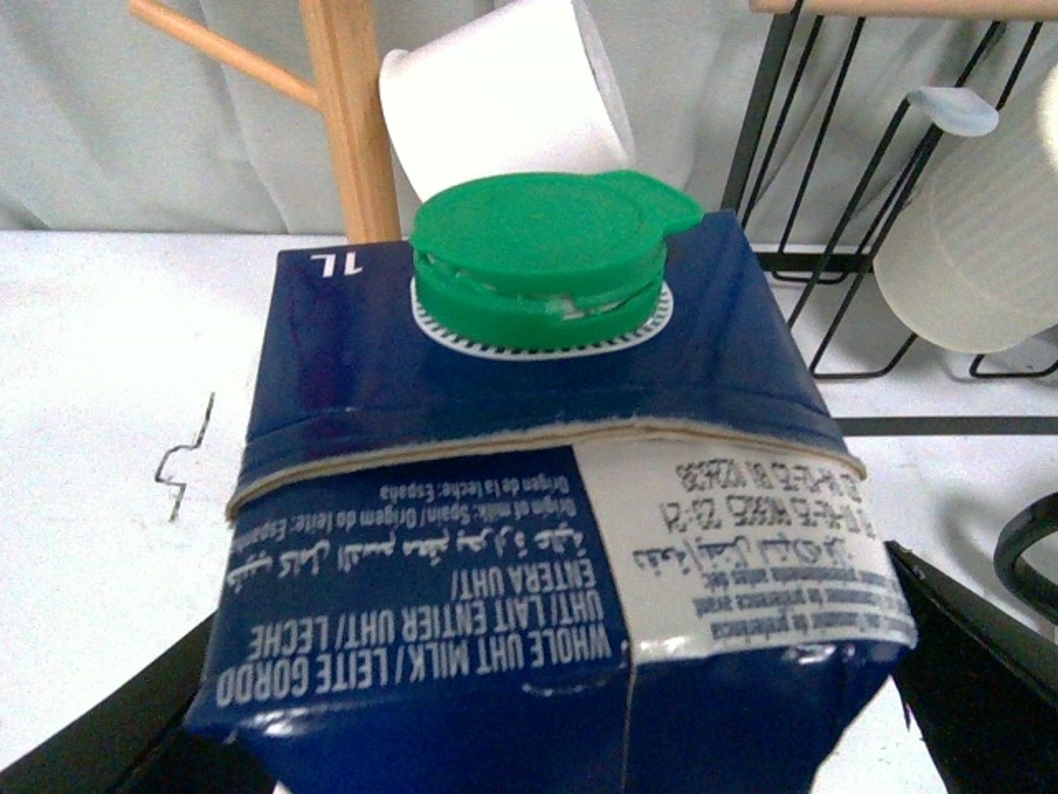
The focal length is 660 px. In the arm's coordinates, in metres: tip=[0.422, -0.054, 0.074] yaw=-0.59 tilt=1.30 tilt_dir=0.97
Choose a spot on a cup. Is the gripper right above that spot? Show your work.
Cup: at (513, 95)
Where the gripper would land: (586, 546)
Offset right in the picture ≈ -0.015 m
Offset up in the picture ≈ 0.149 m
Picture right, in the arm's axes = (cos(yaw), sin(yaw)) = (cos(-0.59), sin(-0.59)) = (0.831, -0.556)
Picture up, in the arm's axes = (-sin(yaw), cos(yaw)) = (0.556, 0.831)
Move = offset right * picture right + offset up * picture up = -0.015 * (0.831, -0.556) + 0.149 * (0.556, 0.831) = (0.070, 0.132) m
Goal = tip + move = (0.422, -0.054) + (0.070, 0.132) = (0.492, 0.078) m
Distance to move = sqrt(0.070^2 + 0.132^2) = 0.149 m
Lined up (within 0.02 m)? 0.149 >= 0.02, so no
